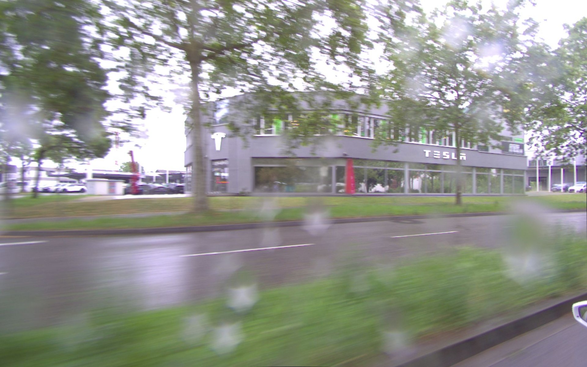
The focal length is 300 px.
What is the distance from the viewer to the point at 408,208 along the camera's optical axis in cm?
1454

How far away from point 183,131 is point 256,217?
95.2 feet

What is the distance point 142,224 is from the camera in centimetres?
884

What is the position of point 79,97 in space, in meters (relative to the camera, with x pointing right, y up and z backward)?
(-11.07, 4.34, -15.43)

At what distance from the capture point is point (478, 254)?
464 cm

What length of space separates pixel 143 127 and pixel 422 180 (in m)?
25.0

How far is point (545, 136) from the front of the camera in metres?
28.7

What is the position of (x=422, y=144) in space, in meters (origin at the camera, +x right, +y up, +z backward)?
(12.17, 3.77, -28.98)

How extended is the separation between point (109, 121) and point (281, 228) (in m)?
9.86

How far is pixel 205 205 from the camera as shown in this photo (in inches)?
444

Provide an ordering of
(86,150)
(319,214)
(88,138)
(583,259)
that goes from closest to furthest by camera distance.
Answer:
(583,259)
(319,214)
(88,138)
(86,150)

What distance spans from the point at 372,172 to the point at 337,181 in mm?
40425

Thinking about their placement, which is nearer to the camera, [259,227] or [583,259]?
[583,259]

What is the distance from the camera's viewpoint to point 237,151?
25.9 m

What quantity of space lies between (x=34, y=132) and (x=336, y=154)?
23108mm

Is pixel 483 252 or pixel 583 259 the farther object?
pixel 583 259

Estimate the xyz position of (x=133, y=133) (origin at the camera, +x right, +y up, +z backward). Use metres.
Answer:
(-7.35, 2.26, -13.65)

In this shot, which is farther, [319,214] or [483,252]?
[319,214]

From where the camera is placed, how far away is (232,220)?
33.0 ft

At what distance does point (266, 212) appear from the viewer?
38.5ft

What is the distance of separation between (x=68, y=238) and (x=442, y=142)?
31446mm

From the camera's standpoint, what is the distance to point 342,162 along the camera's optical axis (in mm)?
25110

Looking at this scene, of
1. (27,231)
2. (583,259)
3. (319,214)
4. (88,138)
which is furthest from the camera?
(88,138)
